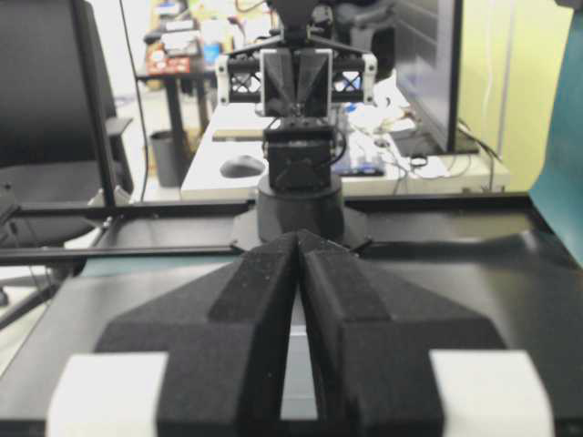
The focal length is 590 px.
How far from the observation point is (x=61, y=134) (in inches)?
62.49

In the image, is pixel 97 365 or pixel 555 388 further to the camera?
pixel 555 388

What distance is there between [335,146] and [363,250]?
0.506ft

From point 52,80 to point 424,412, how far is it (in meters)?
1.617

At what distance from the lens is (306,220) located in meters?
0.688

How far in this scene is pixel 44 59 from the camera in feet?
4.907

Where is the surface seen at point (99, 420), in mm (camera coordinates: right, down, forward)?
(-22, 23, 71)

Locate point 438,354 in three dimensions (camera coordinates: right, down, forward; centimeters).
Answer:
(2.0, 1.7, 7.8)

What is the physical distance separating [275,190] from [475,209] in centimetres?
34.6

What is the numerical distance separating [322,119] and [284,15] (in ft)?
0.463

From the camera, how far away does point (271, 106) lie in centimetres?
56.6

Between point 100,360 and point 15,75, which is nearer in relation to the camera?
point 100,360

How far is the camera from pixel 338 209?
71.2 centimetres

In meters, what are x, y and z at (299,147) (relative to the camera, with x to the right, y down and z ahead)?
(0.012, -0.086, 0.646)

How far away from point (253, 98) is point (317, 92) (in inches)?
2.62

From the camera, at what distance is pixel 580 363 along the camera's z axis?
56.9cm

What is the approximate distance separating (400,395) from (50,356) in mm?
553

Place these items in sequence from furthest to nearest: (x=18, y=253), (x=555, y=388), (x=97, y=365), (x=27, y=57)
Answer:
(x=27, y=57)
(x=18, y=253)
(x=555, y=388)
(x=97, y=365)

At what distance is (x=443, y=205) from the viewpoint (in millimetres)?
874

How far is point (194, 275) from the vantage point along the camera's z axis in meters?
0.657

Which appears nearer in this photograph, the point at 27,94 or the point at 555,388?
the point at 555,388

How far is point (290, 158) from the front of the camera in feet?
2.150

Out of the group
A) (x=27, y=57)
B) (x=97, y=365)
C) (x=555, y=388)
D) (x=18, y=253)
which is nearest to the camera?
(x=97, y=365)
